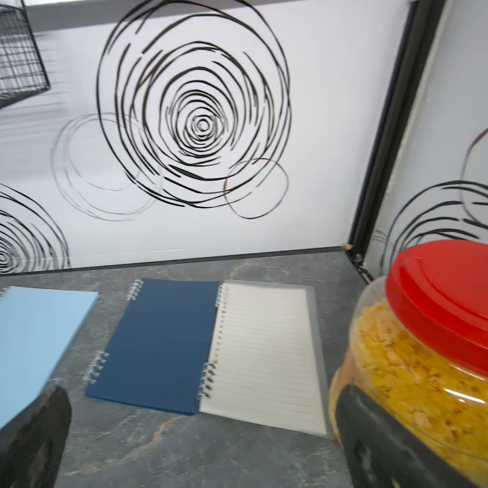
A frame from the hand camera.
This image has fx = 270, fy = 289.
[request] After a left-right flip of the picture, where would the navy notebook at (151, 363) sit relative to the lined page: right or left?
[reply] right
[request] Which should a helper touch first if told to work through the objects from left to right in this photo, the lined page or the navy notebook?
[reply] the navy notebook
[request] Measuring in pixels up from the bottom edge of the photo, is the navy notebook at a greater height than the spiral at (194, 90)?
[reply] no
